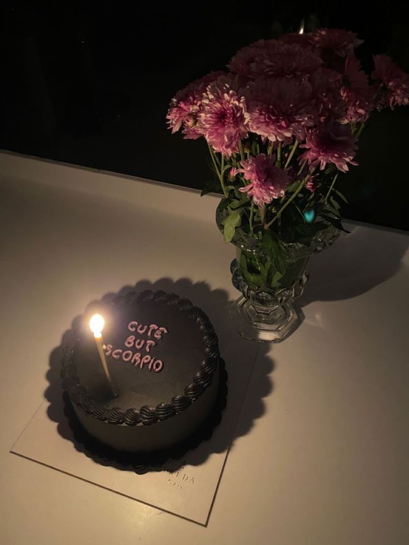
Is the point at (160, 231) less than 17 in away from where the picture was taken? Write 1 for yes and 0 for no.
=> 0
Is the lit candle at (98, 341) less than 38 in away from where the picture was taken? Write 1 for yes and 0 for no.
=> 1
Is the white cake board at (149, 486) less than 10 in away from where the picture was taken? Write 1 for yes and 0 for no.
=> 0
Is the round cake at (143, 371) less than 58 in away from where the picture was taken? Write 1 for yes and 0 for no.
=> 1
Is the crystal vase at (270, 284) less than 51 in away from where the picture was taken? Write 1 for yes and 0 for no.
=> 1
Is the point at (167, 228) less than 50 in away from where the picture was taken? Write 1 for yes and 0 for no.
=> 1
